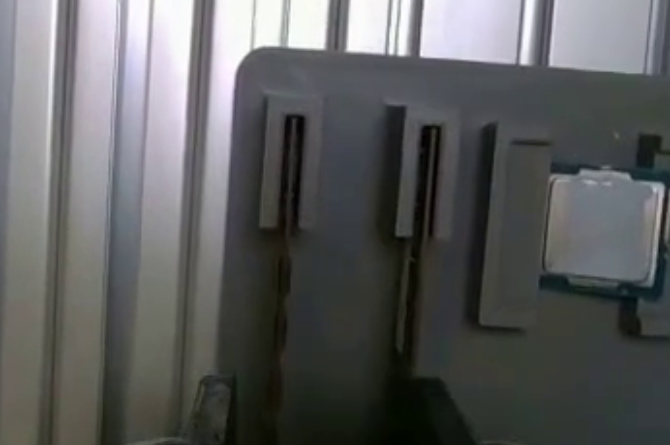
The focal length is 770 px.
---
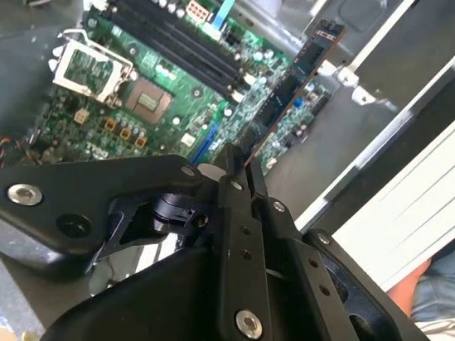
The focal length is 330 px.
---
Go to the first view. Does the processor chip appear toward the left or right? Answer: right
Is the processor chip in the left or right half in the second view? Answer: left
